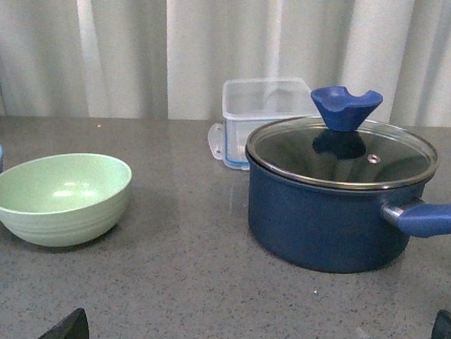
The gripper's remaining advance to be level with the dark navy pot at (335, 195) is 21.5 centimetres.
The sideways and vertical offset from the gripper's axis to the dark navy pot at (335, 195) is 8.1 centimetres right and 7.1 centimetres down.
